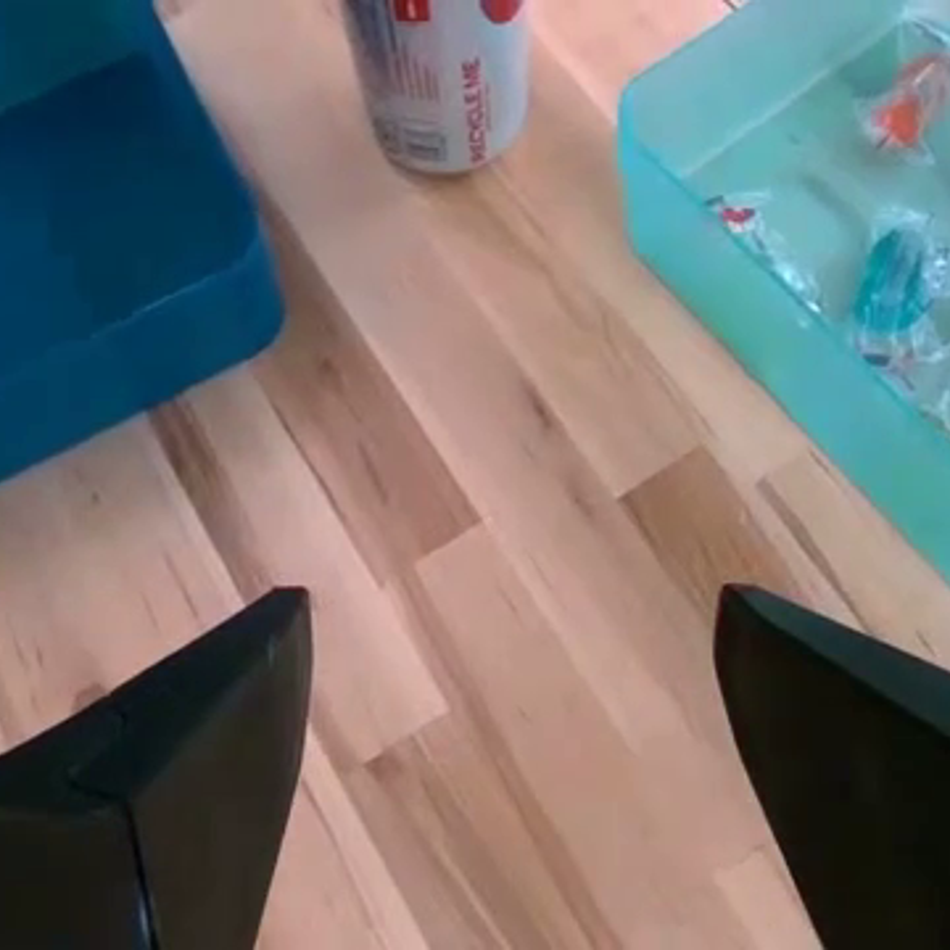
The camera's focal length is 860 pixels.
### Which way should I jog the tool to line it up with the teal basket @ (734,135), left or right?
Right.

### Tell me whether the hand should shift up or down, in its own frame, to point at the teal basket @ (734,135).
Up.

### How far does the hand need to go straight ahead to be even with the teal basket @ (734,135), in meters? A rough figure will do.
0.27 meters.

